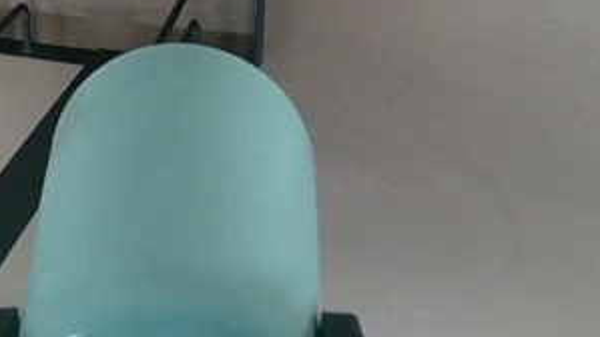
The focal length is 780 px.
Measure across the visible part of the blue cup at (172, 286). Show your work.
Physical size ≈ 5.4 cm
Edge pixels: (29, 286), (318, 286)
Size in the image = 318 - 29 = 289 px
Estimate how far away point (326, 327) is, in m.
0.144
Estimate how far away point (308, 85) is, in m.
0.342
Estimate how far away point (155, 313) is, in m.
0.127
